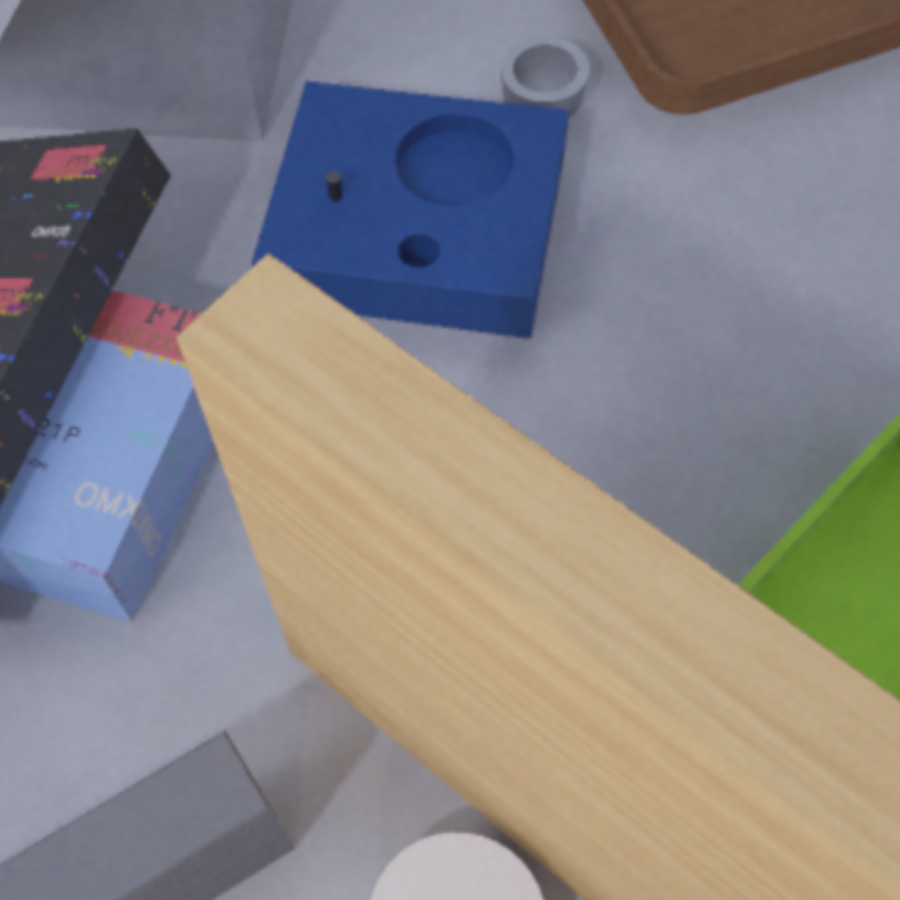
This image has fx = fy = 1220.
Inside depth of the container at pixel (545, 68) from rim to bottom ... 9 mm
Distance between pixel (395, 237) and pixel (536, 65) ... 104 mm
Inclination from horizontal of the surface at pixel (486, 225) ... 0 deg
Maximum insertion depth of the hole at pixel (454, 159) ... 8 mm
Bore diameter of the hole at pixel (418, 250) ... 13 mm
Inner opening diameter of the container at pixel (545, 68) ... 23 mm
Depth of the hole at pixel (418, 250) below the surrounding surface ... 13 mm
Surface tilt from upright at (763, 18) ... 90 deg
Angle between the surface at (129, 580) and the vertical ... 0 deg
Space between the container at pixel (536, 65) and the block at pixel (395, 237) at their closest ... 11 mm
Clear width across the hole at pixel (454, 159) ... 39 mm
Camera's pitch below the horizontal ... 60 deg
